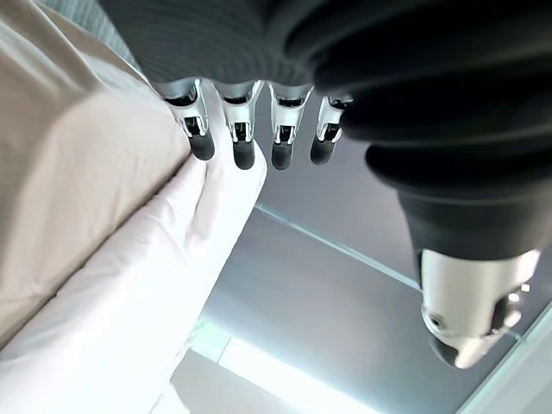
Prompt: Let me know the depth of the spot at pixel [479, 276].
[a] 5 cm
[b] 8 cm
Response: b

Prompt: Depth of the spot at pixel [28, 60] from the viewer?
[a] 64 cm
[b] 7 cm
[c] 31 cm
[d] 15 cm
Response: c

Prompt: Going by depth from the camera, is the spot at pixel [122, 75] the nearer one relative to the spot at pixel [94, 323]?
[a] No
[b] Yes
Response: a

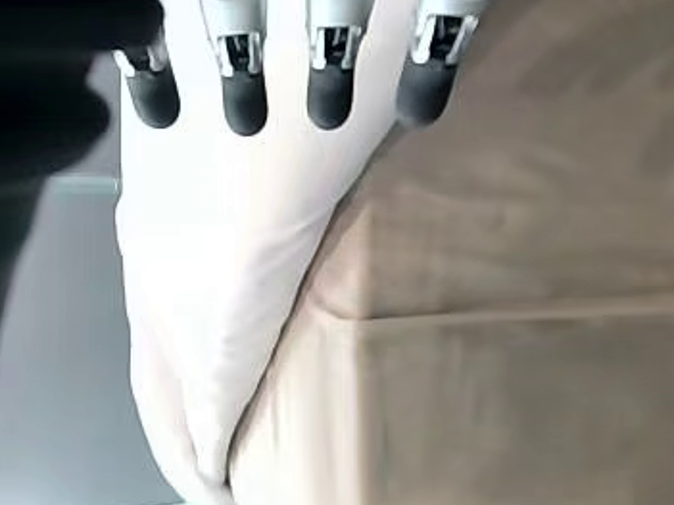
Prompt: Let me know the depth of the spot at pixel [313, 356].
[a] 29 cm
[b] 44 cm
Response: b

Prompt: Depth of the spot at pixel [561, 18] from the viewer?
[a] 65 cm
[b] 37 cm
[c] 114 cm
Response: b

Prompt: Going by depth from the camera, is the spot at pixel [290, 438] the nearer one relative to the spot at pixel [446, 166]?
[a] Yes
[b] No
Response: b

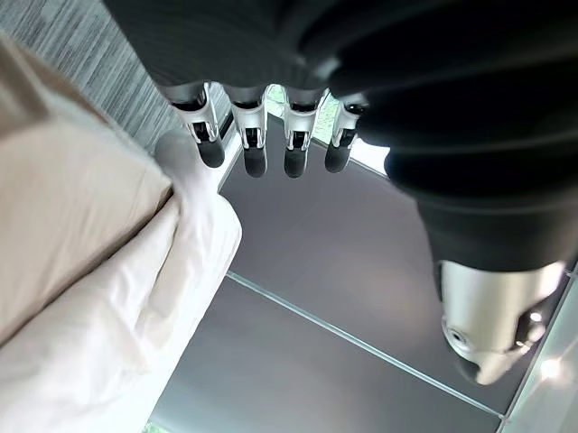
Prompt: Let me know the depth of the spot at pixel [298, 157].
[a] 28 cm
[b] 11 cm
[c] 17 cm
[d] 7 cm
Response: c

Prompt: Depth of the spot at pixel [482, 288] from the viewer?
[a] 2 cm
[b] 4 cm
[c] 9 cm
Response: c

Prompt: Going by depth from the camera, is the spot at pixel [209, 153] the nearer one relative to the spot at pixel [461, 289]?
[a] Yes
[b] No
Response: b

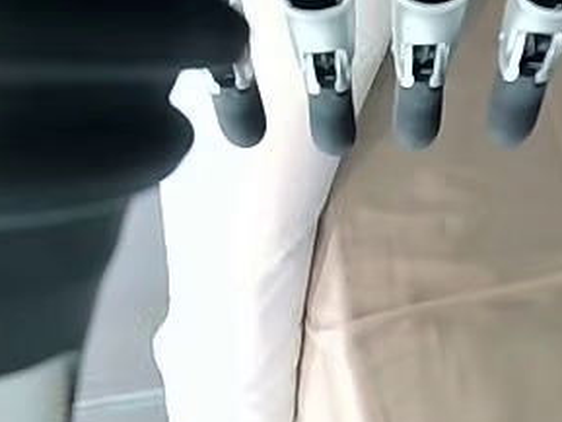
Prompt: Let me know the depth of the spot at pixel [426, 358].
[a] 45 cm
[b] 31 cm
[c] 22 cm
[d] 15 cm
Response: a

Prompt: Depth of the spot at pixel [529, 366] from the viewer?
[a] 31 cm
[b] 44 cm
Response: b

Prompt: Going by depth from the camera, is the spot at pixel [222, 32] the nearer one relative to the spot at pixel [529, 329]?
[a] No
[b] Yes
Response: b

